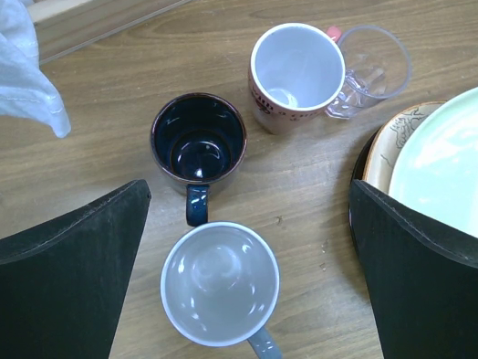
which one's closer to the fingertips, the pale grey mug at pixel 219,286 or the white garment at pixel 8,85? white garment
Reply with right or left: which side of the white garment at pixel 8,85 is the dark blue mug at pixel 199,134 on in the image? right
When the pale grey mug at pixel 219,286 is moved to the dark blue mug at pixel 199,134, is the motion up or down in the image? up
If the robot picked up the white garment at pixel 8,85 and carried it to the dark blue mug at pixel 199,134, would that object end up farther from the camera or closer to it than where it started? farther
